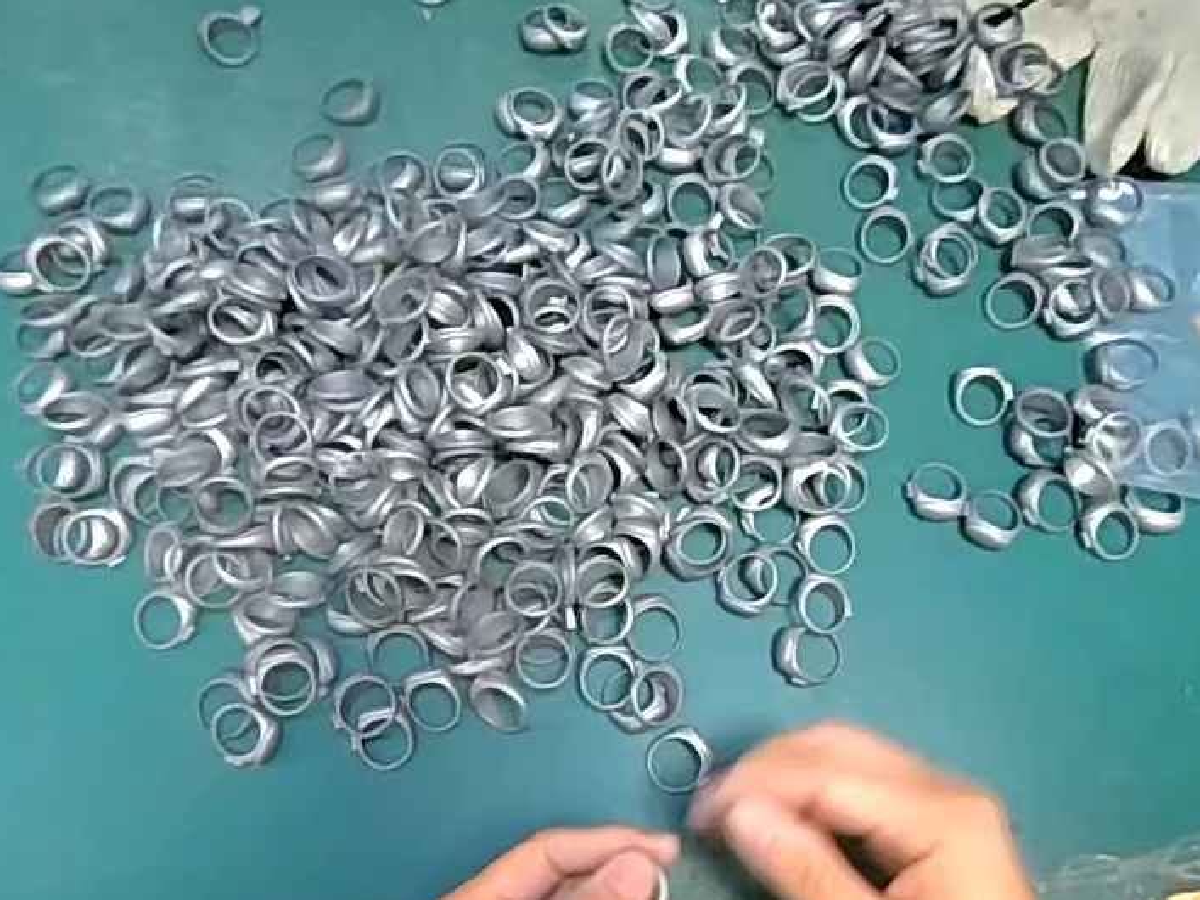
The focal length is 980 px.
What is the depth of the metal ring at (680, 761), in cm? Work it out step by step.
Edge pixels: (644, 761), (716, 761)
Physical size ≈ 2.5 cm
Size in pixels = 716 - 644 = 72 px
Distance from the camera = focal length × physical size / size in pixels = 980 × 2.5 / 72 = 34.0 cm
